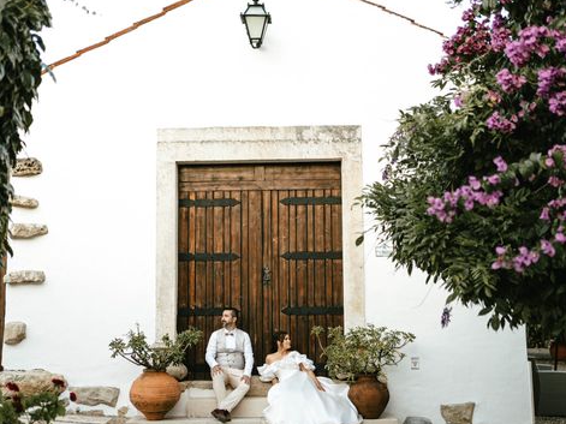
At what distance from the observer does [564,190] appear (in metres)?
2.83

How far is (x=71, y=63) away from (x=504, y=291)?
526 centimetres

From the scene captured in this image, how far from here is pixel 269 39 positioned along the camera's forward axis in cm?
716

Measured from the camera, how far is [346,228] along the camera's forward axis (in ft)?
23.0

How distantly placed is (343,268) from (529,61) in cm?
417

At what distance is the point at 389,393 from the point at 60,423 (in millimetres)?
2800

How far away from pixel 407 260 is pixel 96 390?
14.2 feet

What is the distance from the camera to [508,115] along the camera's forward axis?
3122mm

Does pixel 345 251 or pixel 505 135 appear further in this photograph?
pixel 345 251

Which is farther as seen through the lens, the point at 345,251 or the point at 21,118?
the point at 345,251

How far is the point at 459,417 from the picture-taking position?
22.1ft

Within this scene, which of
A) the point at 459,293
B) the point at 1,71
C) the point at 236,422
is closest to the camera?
the point at 1,71

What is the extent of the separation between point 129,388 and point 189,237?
148 cm

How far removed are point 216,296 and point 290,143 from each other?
158cm

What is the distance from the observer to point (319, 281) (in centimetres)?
710

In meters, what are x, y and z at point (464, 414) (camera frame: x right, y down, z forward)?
(1.58, 1.77, 6.74)

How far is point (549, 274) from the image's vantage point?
2.99m

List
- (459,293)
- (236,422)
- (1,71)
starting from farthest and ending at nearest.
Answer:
(236,422) > (459,293) > (1,71)

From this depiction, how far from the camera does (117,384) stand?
6.86 metres

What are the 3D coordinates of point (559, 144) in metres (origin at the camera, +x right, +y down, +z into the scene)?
(1.09, -0.27, 3.04)

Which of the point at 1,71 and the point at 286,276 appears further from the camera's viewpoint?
the point at 286,276

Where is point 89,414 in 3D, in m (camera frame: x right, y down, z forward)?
(-1.73, 1.81, 6.80)

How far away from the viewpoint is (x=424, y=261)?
10.7 feet
